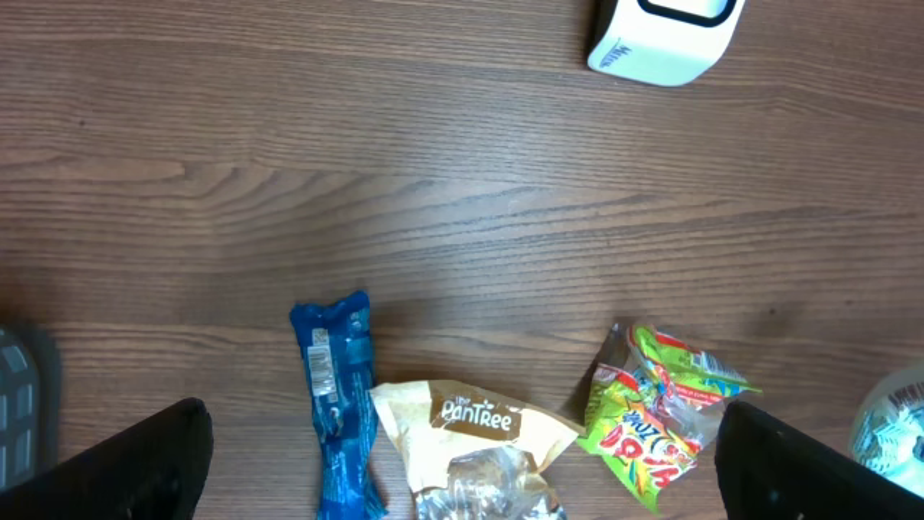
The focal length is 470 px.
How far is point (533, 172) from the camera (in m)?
0.383
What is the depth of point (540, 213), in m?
0.386
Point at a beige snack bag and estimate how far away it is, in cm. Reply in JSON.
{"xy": [477, 439], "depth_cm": 34.5}
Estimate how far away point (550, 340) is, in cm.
39.5
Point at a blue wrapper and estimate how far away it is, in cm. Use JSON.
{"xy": [332, 327], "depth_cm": 34.7}
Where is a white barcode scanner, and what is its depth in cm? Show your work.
Position in the image: (661, 38)
Edge pixels: (595, 43), (728, 43)
Size in the image = 728 - 595 = 133 px
Real size ≈ 9.2 cm
Depth = focal length × real size / size in the image = 470 × 9.2 / 133 = 32.5 cm
